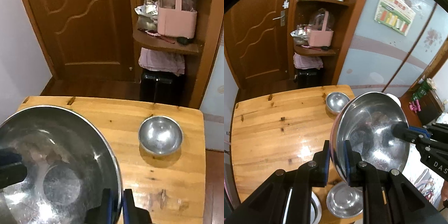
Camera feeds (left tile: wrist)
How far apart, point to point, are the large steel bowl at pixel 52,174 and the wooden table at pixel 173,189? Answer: 312 mm
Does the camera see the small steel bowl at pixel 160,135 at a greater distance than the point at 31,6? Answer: no
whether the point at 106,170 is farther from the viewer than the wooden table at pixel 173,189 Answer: no
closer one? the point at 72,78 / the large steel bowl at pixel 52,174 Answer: the large steel bowl at pixel 52,174
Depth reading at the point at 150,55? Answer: 1020 mm
